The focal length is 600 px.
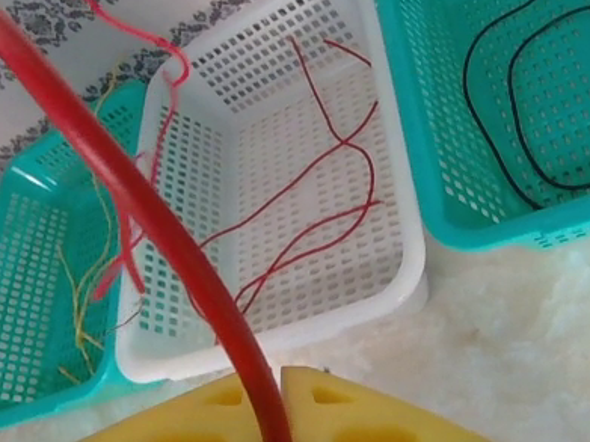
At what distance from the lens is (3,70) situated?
2.244 ft

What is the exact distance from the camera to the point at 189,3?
24.76 inches

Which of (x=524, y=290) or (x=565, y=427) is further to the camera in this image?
(x=524, y=290)

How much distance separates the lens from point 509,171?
17.86 inches

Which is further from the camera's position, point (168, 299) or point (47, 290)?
point (47, 290)

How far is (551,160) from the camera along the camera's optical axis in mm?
441

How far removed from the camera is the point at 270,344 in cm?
38.7

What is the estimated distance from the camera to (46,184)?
764 mm

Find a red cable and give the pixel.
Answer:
(130, 201)

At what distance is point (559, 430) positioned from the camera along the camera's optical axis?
37.5cm

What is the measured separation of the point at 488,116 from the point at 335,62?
0.600ft

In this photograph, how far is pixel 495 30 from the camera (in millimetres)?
517

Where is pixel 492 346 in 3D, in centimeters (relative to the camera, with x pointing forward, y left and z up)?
(41.7, -13.4, -8.4)

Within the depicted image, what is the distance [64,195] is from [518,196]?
0.581m

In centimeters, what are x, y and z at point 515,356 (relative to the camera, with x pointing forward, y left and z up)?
(40.6, -14.5, -8.9)

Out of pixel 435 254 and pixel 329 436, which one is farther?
pixel 435 254

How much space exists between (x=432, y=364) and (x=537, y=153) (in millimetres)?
174

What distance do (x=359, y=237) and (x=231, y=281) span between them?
0.136 meters
